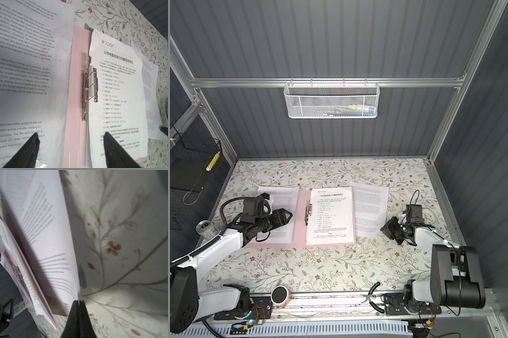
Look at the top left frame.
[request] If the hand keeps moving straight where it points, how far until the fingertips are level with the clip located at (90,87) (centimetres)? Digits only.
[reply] 11.2
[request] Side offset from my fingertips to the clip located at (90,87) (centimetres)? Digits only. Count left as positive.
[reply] -4.4
